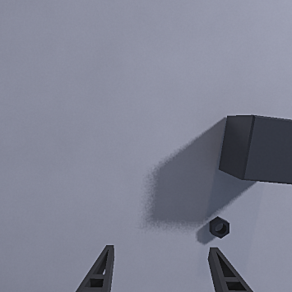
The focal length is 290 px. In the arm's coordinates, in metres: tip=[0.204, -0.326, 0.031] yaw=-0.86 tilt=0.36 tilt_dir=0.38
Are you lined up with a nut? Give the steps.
Nut: pixel (224, 229)
Going straight down, the gripper lands at: (144, 209)
Offset right in the image ≈ 0.059 m
Offset up in the image ≈ -0.015 m
Image right, in the arm's axes = (cos(yaw), sin(yaw)) = (cos(-0.86), sin(-0.86)) = (0.652, -0.758)
Image up, in the arm's axes = (-sin(yaw), cos(yaw)) = (0.758, 0.652)
Move = offset right × image right + offset up × image up = 0.059 × (0.652, -0.758) + (-0.015) × (0.758, 0.652) = (0.027, -0.055) m
Goal = tip + move = (0.204, -0.326) + (0.027, -0.055) = (0.231, -0.381) m
Distance to move = √(0.027² + (-0.055)²) = 0.061 m
Lined up (within 0.02 m)? 0.061 ≥ 0.02, so no
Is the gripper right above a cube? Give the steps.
Cube: pixel (265, 148)
Going straight down, the gripper lands at: (144, 209)
Offset right in the image ≈ 0.064 m
Offset up in the image ≈ 0.048 m
Image right, in the arm's axes = (cos(yaw), sin(yaw)) = (cos(-0.86), sin(-0.86)) = (0.652, -0.758)
Image up, in the arm's axes = (-sin(yaw), cos(yaw)) = (0.758, 0.652)
Move = offset right × image right + offset up × image up = 0.064 × (0.652, -0.758) + 0.048 × (0.758, 0.652) = (0.078, -0.017) m
Goal = tip + move = (0.204, -0.326) + (0.078, -0.017) = (0.282, -0.343) m
Distance to move = √(0.078² + (-0.017)²) = 0.080 m
Lined up (within 0.02 m)? 0.080 ≥ 0.02, so no
